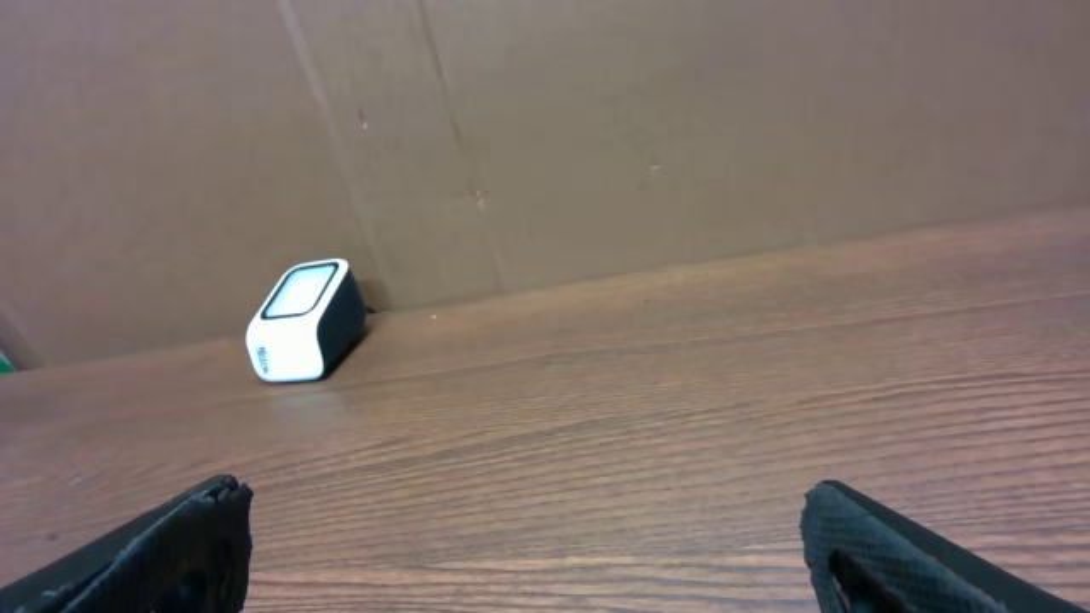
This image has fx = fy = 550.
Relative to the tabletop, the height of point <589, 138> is 0.157 m.
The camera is 0.256 m above the tabletop.
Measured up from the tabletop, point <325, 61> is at 0.290 m.
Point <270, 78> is 0.289 m above the tabletop.
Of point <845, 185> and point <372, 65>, point <845, 185> is lower.
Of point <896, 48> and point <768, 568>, point <896, 48> is higher.
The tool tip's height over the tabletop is 0.186 m.
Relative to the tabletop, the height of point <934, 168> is 0.061 m.
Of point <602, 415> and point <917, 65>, point <917, 65> is higher.
